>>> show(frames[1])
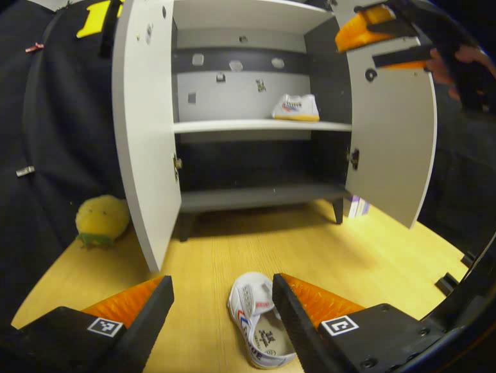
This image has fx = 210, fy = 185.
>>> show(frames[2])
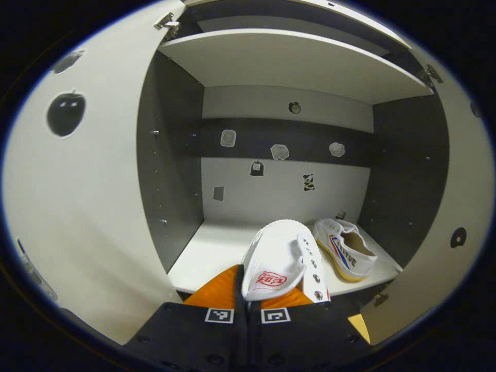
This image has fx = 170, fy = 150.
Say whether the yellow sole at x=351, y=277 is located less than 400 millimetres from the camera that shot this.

yep

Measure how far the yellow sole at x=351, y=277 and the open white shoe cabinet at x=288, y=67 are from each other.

Approximately 472 millimetres.

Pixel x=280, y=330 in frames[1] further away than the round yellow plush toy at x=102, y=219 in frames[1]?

nope

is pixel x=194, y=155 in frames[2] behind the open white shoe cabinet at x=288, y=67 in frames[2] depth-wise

yep

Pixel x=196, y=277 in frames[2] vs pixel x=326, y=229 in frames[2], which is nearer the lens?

Pixel x=196, y=277 in frames[2] is nearer.

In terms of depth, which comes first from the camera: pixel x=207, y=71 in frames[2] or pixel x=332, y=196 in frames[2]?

Going with pixel x=207, y=71 in frames[2].

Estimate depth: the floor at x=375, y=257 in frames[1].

459 millimetres, roughly.

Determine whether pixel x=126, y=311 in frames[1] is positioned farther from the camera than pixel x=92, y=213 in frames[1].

nope

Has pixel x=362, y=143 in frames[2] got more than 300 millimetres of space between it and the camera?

yep

